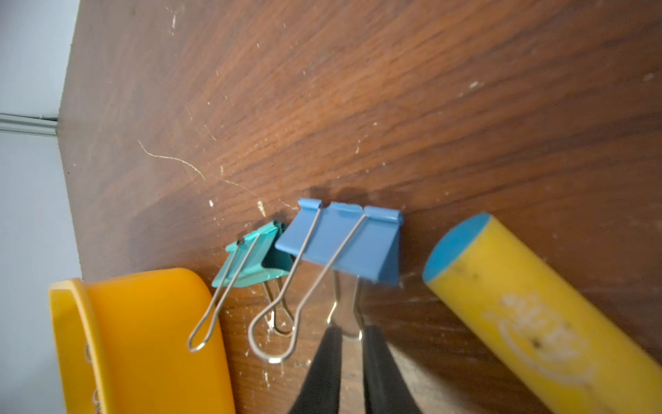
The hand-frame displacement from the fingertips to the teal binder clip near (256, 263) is 4.1 cm left, 1.5 cm up and 2.7 cm forward.
